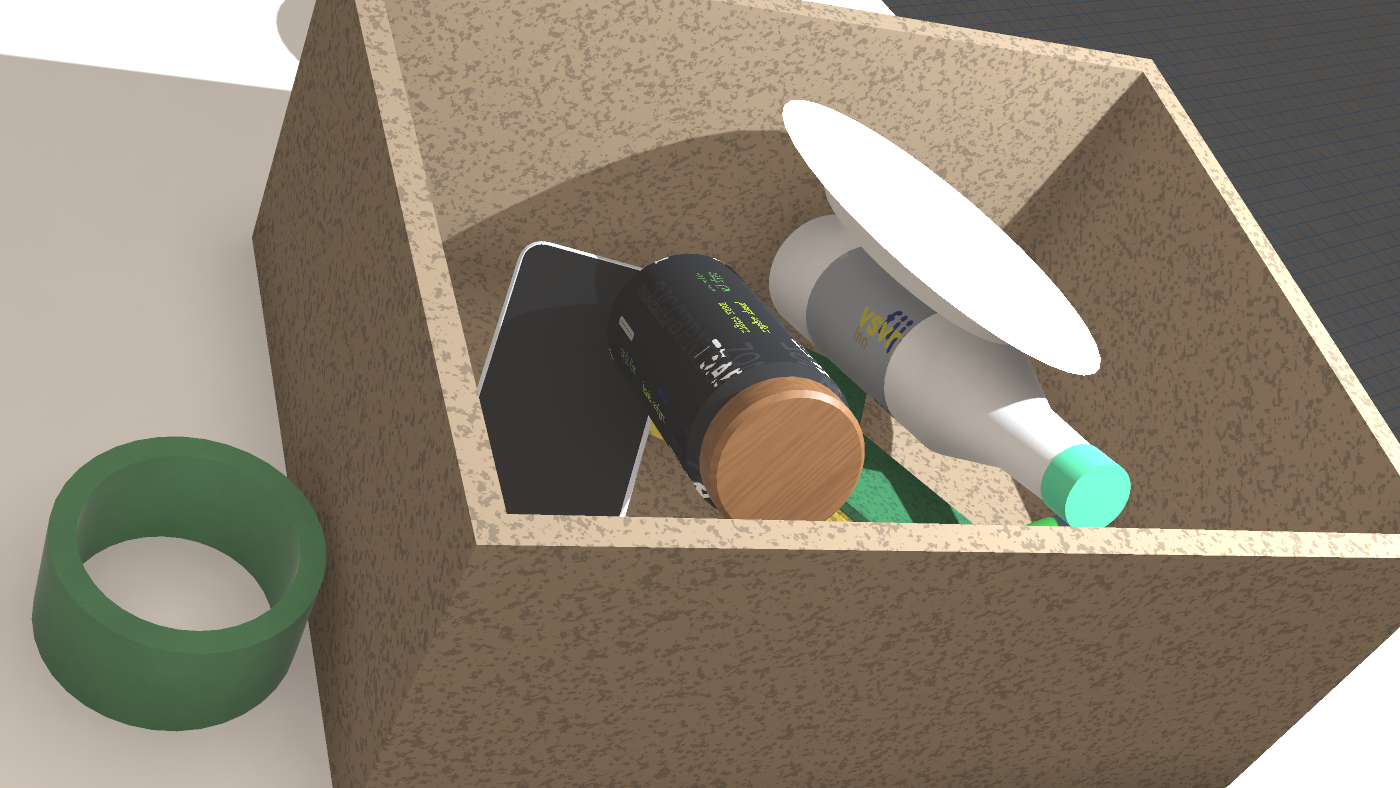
For my depth test, please say which of the spot at <1019, 388> and the spot at <984, 25> is the farther object.
=> the spot at <984, 25>
How far does the camera sit from the plate at <938, 241>?
=> 786 mm
camera to the jar at <734, 393> distance pls
=> 606 mm
